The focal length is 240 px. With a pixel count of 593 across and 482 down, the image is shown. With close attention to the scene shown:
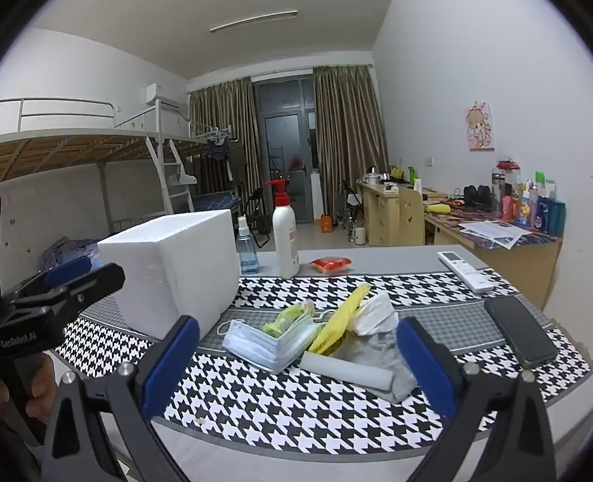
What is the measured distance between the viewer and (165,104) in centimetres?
304.2

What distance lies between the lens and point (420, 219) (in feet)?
3.40

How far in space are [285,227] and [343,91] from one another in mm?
3870

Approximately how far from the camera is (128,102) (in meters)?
2.24

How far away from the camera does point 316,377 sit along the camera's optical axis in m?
0.24

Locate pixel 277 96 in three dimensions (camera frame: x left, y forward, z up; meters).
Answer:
(0.330, 3.663, 2.558)

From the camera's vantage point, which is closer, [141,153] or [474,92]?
[474,92]

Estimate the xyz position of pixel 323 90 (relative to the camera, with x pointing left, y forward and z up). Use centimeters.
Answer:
(-44.1, 338.9, 249.4)

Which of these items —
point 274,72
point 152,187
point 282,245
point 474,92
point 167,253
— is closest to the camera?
point 167,253

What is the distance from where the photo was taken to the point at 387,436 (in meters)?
0.15

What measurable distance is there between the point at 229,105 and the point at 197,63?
41.12 inches

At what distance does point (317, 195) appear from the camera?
4.02 metres

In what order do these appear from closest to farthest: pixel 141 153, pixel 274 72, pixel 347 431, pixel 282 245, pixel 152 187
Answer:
pixel 347 431
pixel 282 245
pixel 141 153
pixel 152 187
pixel 274 72

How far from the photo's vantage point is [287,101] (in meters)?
3.68

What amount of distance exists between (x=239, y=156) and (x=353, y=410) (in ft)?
12.82

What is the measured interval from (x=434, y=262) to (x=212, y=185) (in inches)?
161.91

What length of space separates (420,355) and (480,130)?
66.01 inches

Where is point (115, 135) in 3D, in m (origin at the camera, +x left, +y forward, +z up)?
(1.367, 1.299, 0.820)

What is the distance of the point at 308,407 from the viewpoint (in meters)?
0.20

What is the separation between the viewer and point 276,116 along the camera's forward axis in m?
3.78

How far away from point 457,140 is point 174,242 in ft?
6.35

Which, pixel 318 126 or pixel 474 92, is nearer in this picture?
pixel 474 92
